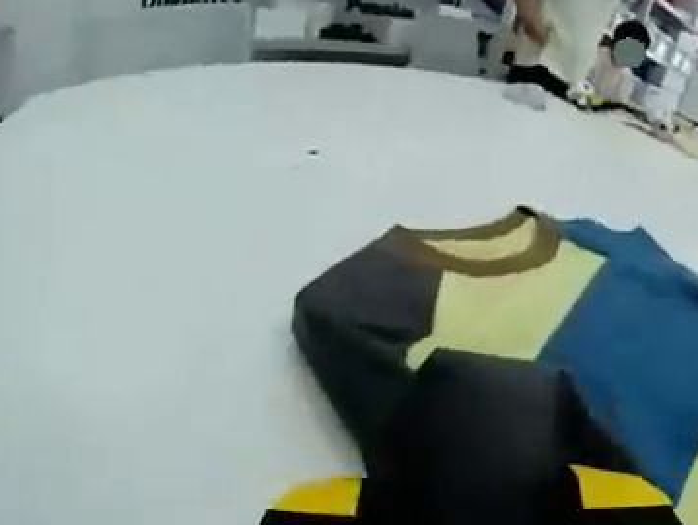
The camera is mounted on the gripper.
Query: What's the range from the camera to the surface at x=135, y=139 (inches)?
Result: 15.5
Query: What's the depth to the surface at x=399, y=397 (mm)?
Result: 139
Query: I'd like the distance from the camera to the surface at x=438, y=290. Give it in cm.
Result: 21.6
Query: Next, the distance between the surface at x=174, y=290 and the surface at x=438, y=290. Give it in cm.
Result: 14.3
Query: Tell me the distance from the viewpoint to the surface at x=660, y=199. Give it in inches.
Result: 17.6
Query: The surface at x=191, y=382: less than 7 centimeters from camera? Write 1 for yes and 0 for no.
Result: 0
